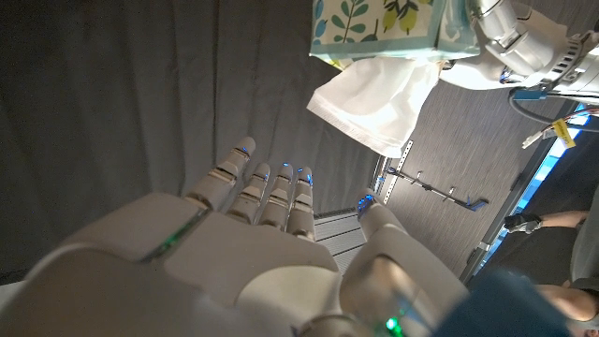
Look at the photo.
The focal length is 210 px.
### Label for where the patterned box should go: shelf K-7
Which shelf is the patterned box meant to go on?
Shelf K-7

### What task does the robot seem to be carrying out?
It seems to be pulling a tissue from a tissue box held by its other hand.

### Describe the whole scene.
A pale robot hand with small blue and green lights reaches out near a leaf-patterned box with a white tissue sticking out of it. Another robot arm is beside the box, with some cables close by. Dark grey drapery fills the background, and part of a person can be seen at the right edge.

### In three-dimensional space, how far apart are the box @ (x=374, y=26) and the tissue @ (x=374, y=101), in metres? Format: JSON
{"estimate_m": 0.044}

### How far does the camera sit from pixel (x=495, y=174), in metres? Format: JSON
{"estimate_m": 1.515}

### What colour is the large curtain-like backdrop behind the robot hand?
Dark grey

